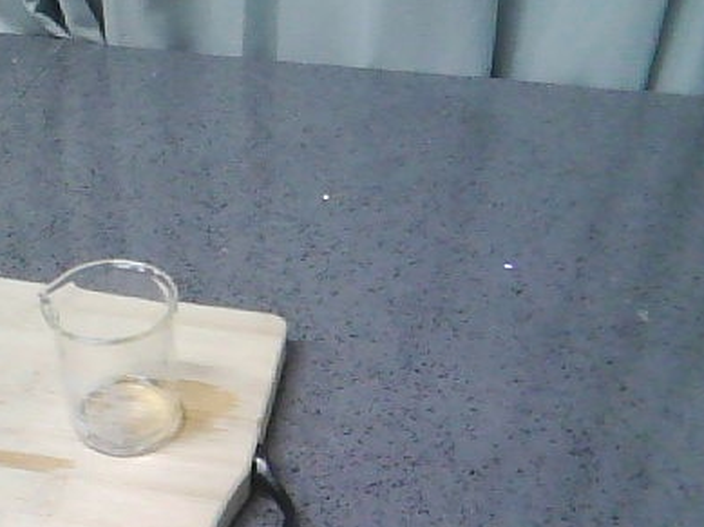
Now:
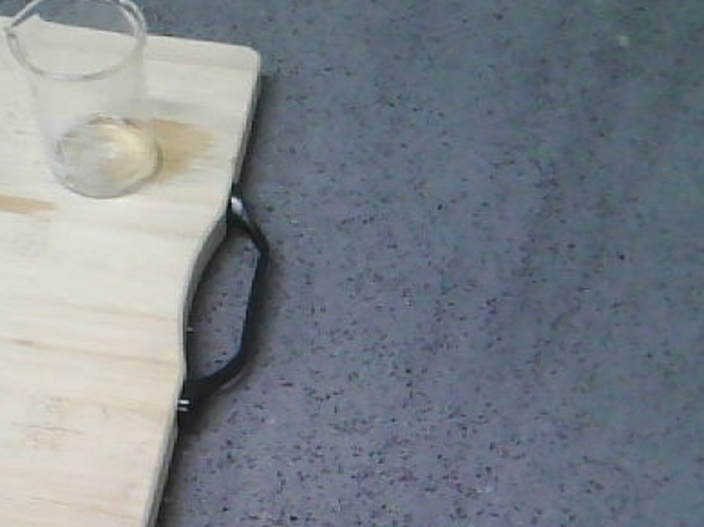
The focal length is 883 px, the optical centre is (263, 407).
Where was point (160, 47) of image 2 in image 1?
[190, 314]
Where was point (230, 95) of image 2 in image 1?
[257, 358]
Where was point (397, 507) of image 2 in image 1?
out of view
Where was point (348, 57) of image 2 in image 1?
[372, 325]
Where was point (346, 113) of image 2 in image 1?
[372, 377]
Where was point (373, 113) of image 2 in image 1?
[399, 378]
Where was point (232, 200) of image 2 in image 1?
[257, 460]
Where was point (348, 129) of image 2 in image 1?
[374, 393]
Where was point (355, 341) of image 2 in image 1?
out of view
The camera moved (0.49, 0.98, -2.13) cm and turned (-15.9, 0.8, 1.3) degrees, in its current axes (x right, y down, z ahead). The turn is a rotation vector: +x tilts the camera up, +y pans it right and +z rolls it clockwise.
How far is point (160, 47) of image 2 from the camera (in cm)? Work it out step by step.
Same point in image 1: (190, 314)
Lens distortion: small
Corrected for the turn = (190, 314) rotated by (15.9, -0.8, -1.3) degrees = (167, 54)
Shift in x = 167 - 160 = 7 px, too small to triangulate
Depth by eye: about 40.6 cm
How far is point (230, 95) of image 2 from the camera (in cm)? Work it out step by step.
Same point in image 1: (257, 358)
Lens distortion: small
Corrected for the turn = (257, 358) rotated by (15.9, -0.8, -1.3) degrees = (240, 102)
Shift in x = 240 - 230 = 10 px
Pixels from centre = 240 - 263 = -23 px
Depth = (focal length * move right - pixels from centre * move ahead) / shift = (883 * 0.49 - (-23) * (-2.13)) / 10 = (432.67 - 48.99) / 10 = 383.68 / 10 = 38.4 cm
